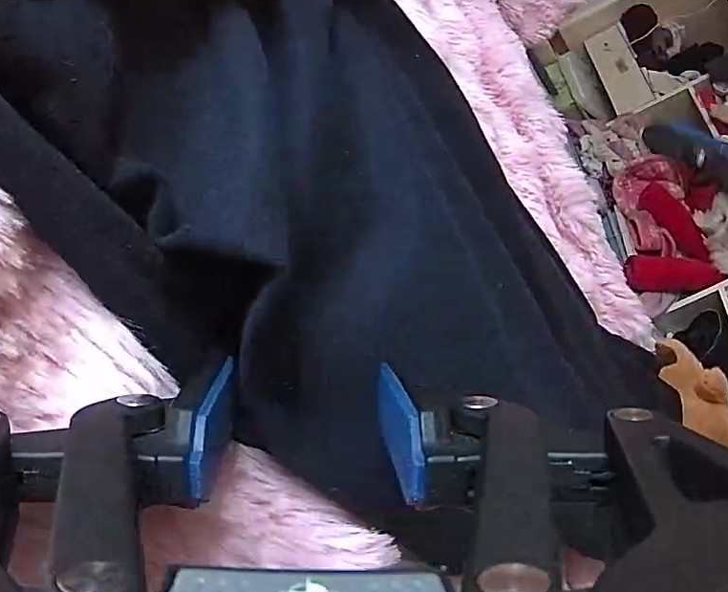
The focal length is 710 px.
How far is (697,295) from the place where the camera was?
1.990 m

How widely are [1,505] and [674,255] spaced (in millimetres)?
2237

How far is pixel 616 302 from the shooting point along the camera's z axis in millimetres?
532

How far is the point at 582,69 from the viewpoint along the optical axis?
2.659 m

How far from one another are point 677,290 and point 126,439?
85.53 inches

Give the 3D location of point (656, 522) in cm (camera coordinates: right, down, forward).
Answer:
(3.2, 2.6, 7.1)

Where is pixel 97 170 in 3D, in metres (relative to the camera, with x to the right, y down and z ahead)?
(-0.051, -0.023, 0.128)

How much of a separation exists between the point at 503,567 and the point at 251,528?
10.3 centimetres

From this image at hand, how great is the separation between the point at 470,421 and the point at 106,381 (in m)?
0.072

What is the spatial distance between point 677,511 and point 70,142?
11.8cm

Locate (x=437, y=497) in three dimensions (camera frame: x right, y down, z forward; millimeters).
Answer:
(12, 32, 107)

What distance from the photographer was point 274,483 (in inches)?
6.50

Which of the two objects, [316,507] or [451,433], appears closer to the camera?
[451,433]

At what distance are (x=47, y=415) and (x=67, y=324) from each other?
0.063 ft

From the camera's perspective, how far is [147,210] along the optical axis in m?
0.136

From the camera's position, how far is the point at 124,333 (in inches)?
5.44

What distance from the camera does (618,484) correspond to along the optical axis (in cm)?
8.8

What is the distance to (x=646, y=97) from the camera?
245.5 centimetres

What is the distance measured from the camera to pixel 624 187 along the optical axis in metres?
2.281
